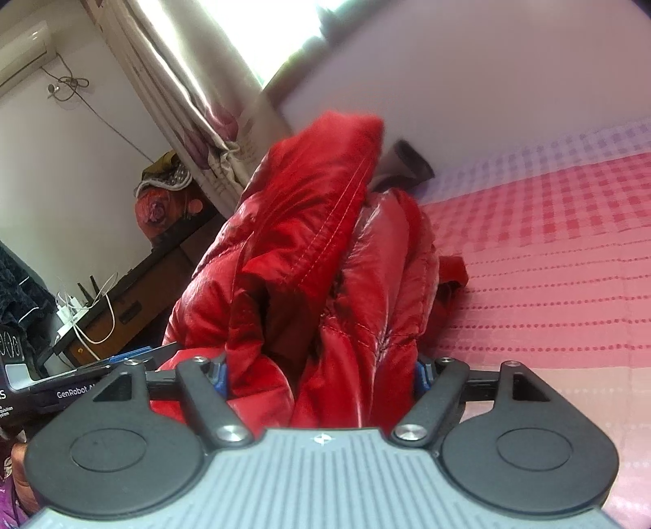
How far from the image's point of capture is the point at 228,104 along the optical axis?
0.669 m

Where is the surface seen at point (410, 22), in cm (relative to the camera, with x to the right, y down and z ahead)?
(13.4, -39.4, 33.5)

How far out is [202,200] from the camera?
99.6 cm

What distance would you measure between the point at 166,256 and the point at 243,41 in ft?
2.316

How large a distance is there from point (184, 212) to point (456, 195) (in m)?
0.893

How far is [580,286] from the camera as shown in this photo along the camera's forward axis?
18.6 cm

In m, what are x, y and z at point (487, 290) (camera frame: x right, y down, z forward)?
(0.156, 0.012, 0.263)

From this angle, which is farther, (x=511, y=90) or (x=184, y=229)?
(x=184, y=229)

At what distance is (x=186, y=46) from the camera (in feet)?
1.874

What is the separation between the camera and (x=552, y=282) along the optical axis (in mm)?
212

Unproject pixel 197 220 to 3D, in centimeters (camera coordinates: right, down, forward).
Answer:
(-42.3, -19.3, 96.3)

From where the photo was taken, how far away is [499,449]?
0.166 feet

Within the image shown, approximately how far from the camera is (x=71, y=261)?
3.705ft

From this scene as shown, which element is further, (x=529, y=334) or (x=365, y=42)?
(x=365, y=42)

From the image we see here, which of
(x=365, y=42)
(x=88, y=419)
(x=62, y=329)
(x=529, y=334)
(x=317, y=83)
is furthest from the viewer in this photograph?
(x=62, y=329)

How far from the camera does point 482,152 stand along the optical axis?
42.7cm

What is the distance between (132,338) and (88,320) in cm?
17.2

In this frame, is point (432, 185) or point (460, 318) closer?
point (460, 318)

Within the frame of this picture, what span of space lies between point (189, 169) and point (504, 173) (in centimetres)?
87.9

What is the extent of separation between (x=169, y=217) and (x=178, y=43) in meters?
0.605

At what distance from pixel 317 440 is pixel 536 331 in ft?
0.681

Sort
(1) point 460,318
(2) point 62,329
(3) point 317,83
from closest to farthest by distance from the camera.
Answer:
(1) point 460,318, (3) point 317,83, (2) point 62,329

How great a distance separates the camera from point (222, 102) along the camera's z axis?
665 mm
